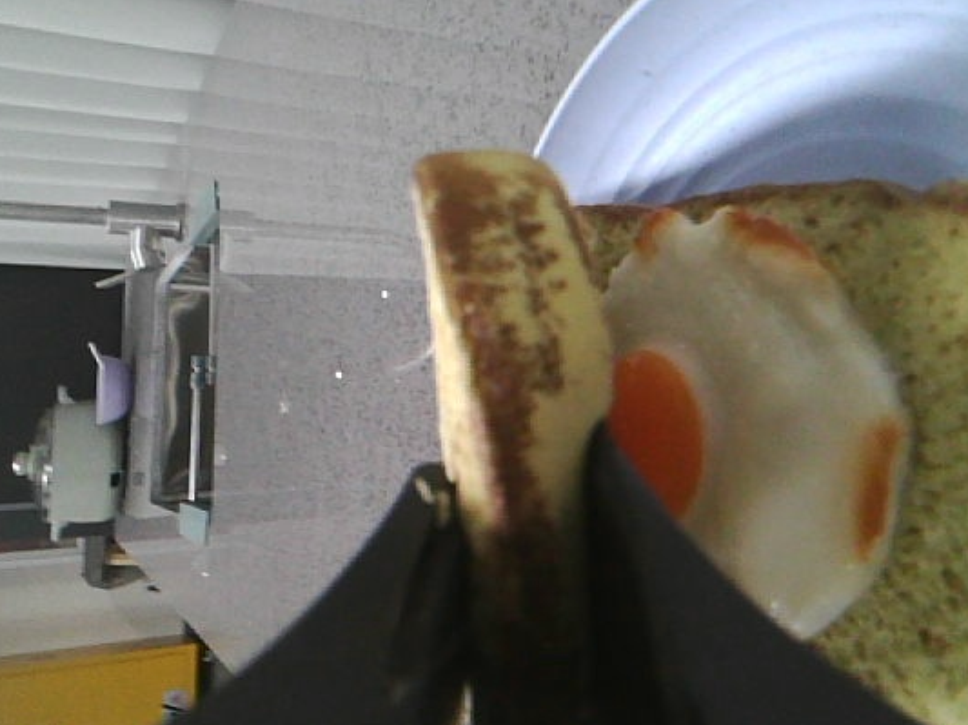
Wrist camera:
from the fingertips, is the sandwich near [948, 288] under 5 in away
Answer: yes
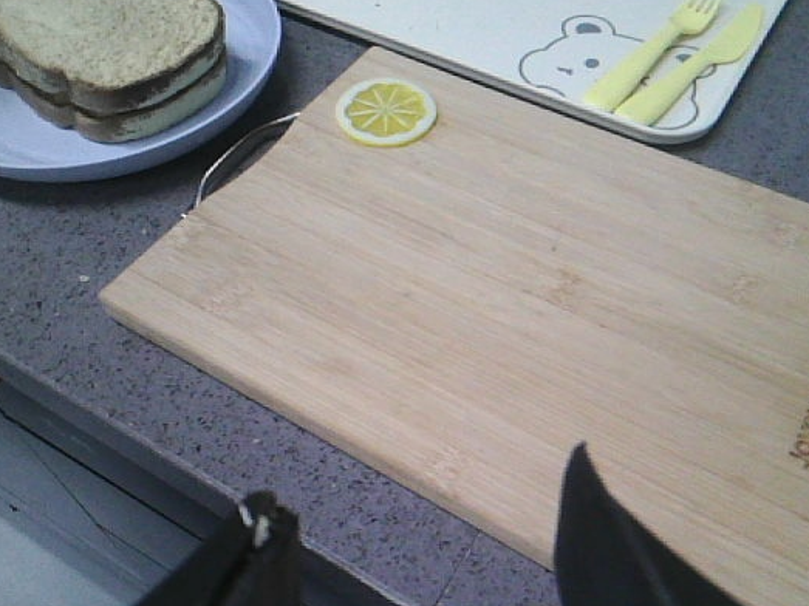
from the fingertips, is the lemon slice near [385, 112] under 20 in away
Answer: yes
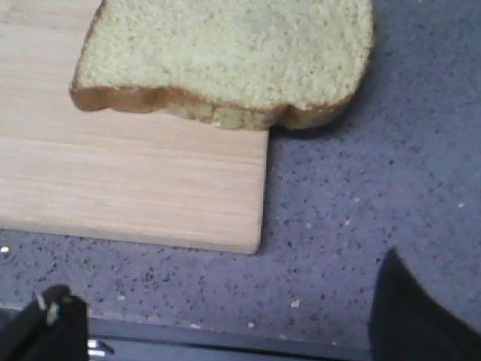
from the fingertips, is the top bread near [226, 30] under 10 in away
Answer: yes
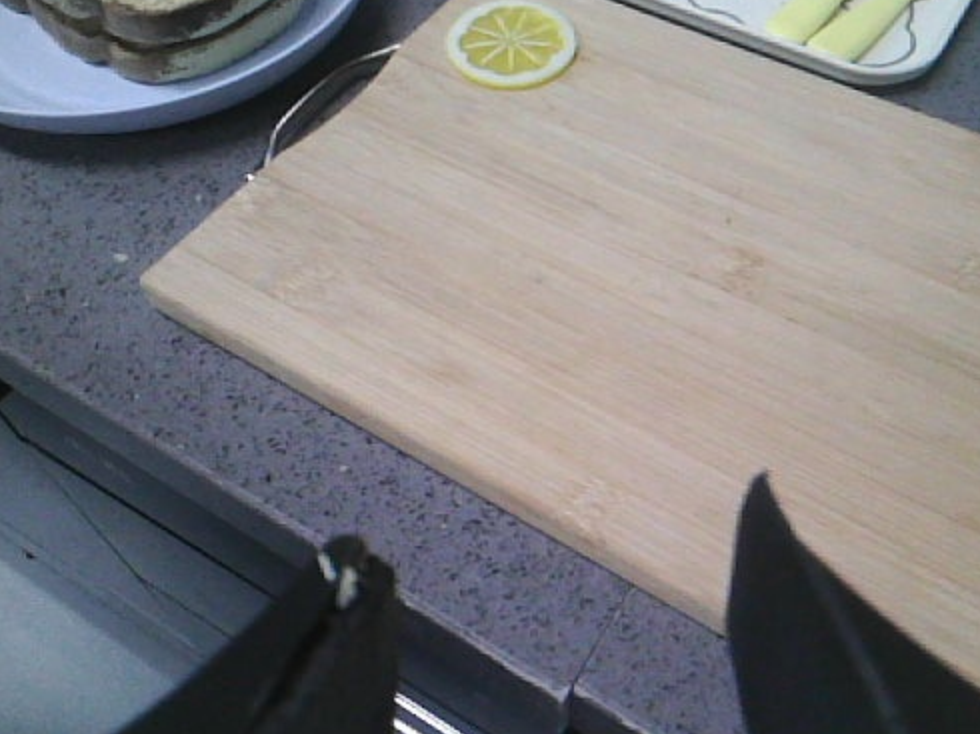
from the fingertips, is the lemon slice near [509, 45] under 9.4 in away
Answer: no
